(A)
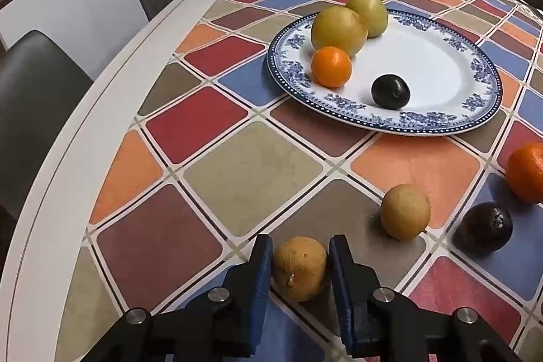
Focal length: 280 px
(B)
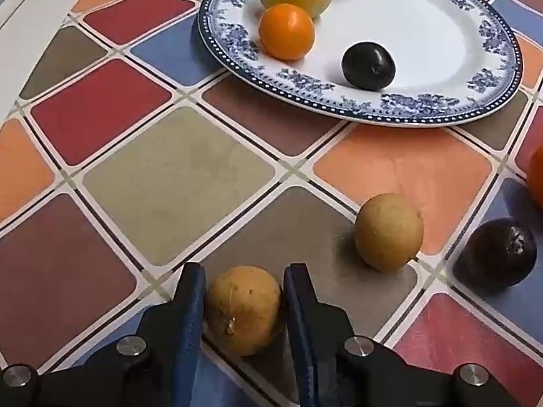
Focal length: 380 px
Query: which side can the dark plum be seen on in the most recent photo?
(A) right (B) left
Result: (A) right
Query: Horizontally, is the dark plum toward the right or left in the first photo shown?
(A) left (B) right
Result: (B) right
